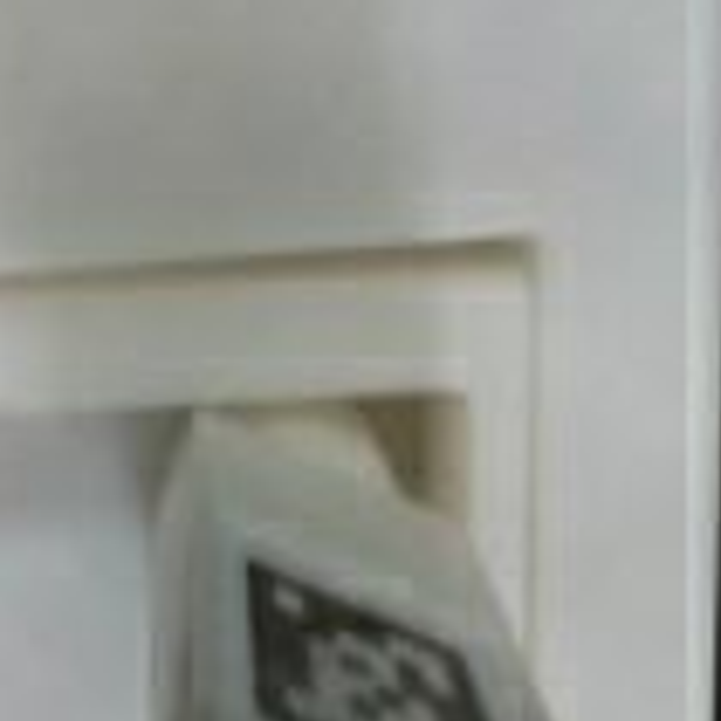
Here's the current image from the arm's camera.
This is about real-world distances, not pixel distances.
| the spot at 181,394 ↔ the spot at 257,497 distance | 1.2 cm |
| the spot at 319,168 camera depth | 11.0 cm |
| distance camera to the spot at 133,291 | 10.9 cm |
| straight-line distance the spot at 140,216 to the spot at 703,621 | 6.5 cm |
